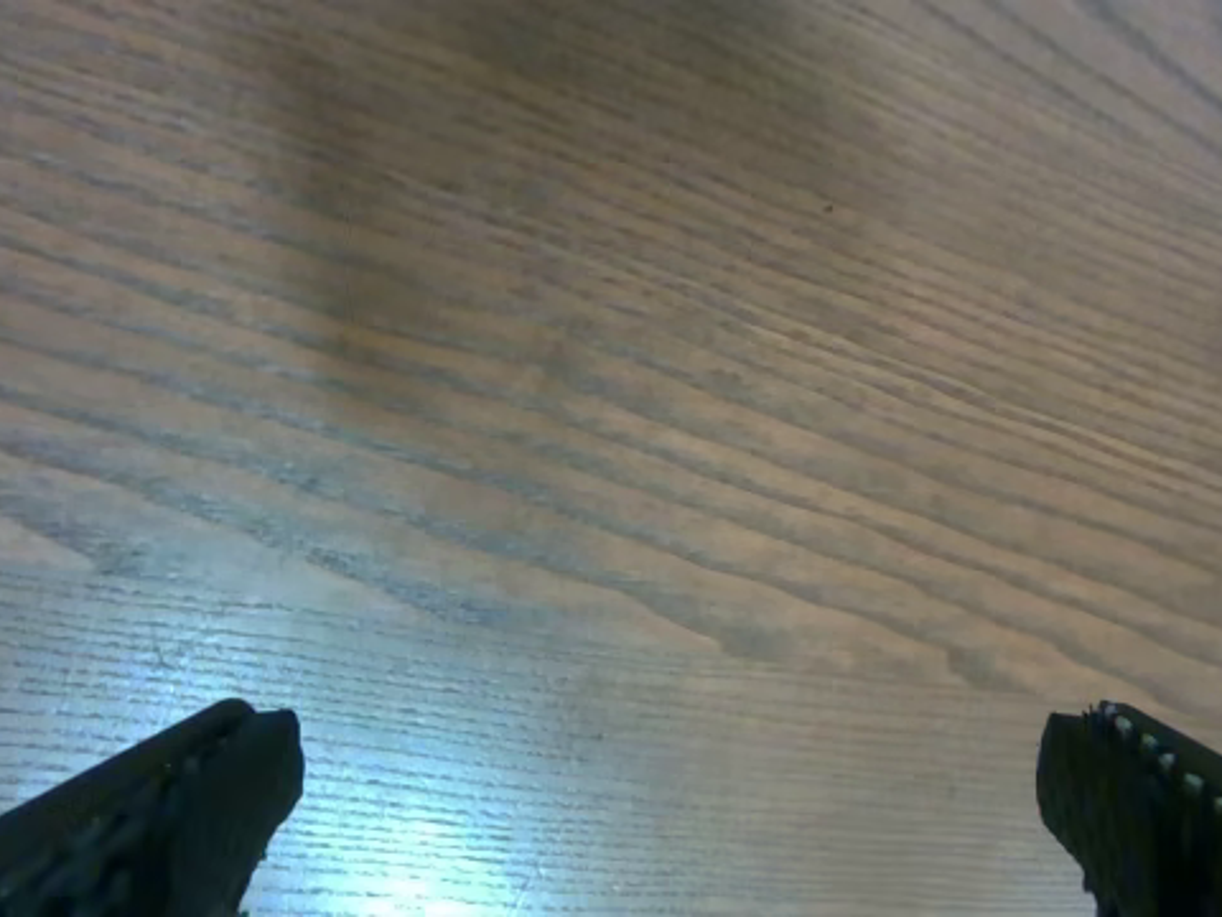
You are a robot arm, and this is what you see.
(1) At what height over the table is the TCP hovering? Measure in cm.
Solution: 13.3 centimeters.
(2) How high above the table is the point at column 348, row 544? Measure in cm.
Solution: 0.0 centimeters.
